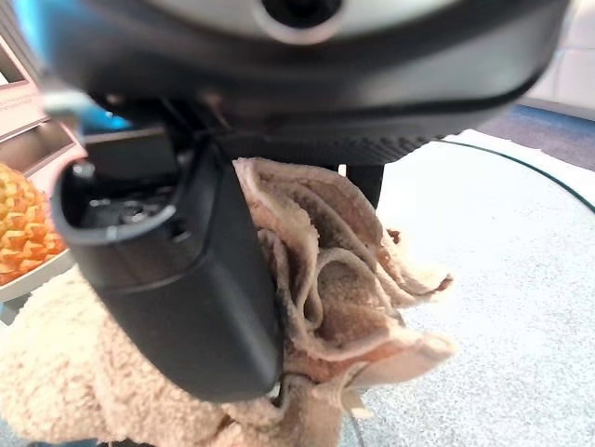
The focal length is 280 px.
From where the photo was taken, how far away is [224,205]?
0.064 m

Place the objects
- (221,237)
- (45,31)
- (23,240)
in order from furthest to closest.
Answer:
(23,240) → (221,237) → (45,31)

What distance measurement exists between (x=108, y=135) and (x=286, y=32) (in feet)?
0.120

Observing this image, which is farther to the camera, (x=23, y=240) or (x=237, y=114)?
(x=23, y=240)

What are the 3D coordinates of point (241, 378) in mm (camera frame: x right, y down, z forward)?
(-15, 40, 77)

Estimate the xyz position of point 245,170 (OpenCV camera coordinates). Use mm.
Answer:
(-15, -18, 84)

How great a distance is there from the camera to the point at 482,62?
0.153 ft

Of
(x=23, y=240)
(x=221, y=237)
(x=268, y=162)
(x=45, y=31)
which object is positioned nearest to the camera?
(x=45, y=31)

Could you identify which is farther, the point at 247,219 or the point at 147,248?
the point at 247,219

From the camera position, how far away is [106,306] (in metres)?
0.060

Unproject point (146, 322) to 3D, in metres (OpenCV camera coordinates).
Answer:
(-0.033, 0.020, 0.063)

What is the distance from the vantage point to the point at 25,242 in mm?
263

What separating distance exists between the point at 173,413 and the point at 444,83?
0.353 feet

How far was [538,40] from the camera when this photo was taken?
0.044m

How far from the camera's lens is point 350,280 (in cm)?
9.4

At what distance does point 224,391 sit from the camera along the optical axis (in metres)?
0.078

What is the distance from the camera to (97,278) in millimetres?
55

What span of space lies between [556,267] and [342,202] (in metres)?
0.637

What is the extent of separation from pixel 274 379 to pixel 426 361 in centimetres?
4.7

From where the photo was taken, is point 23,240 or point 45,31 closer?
point 45,31

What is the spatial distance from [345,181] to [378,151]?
2.0cm

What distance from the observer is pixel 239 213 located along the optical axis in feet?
0.227

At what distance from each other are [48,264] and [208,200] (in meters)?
0.298
